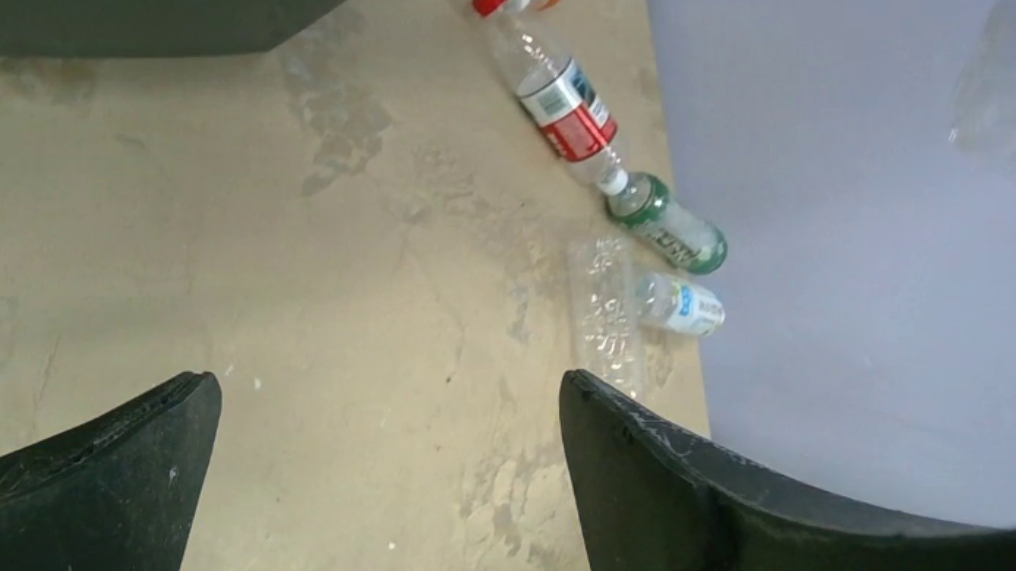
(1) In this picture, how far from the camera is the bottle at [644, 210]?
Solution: 68.2 cm
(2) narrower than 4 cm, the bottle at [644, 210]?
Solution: no
